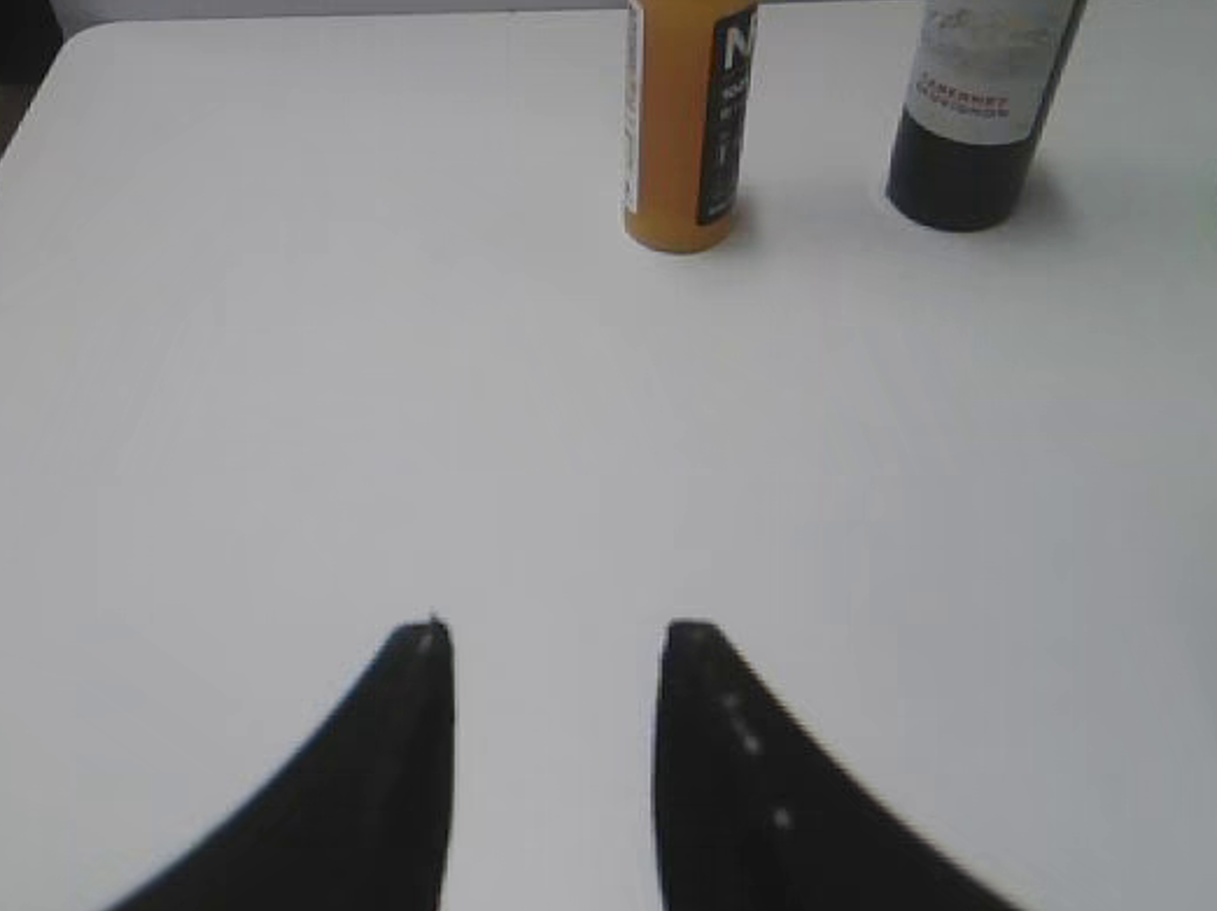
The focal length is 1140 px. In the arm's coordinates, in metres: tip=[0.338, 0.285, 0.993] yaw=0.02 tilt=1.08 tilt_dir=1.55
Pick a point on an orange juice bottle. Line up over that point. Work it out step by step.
Orange juice bottle: pixel (691, 66)
Spot straight below the gripper: below the picture
Error right in the picture ~ 0.067 m
Error up in the picture ~ 0.338 m
Picture right, in the arm's axes = (cos(yaw), sin(yaw)) = (cos(0.02), sin(0.02)) = (1.000, 0.020)
Picture up, in the arm's axes = (-sin(yaw), cos(yaw)) = (-0.020, 1.000)
Move = error right * picture right + error up * picture up = 0.067 * (1.000, 0.020) + 0.338 * (-0.020, 1.000) = (0.060, 0.339) m
New position = tip + move = (0.338, 0.285) + (0.060, 0.339) = (0.398, 0.624) m
Length of the move = sqrt(0.060**2 + 0.339**2) = 0.344 m
Lined up to begin with (within 0.02 m)? 0.344 >= 0.02, so no
